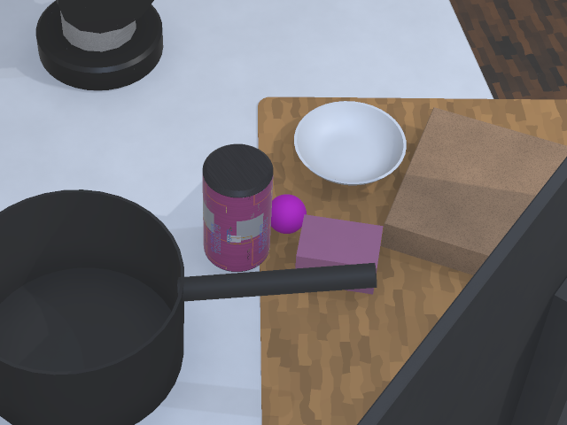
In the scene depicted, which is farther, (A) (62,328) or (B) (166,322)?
(A) (62,328)

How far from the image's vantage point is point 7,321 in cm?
124.7

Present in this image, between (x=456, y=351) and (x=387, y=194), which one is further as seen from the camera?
(x=387, y=194)

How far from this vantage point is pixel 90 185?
136.4 centimetres

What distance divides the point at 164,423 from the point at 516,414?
0.320 metres

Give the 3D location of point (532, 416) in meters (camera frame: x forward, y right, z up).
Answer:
(1.061, 0.200, -0.164)

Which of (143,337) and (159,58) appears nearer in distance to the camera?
(143,337)

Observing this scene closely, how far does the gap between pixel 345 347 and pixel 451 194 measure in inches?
7.78

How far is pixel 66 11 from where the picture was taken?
4.449 ft

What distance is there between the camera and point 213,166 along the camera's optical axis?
122.2 centimetres

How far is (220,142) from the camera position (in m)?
1.409

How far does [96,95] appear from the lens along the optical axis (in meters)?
1.446

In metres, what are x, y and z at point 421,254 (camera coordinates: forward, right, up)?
(1.310, 0.137, -0.042)

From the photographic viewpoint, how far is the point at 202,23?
1.526 meters

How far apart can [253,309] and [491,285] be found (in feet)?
1.808

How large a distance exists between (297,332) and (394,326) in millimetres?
94

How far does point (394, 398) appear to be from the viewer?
0.677 metres

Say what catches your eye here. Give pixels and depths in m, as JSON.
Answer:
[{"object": "block", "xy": [337, 243], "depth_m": 1.270}, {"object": "pot", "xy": [106, 305], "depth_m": 1.263}]
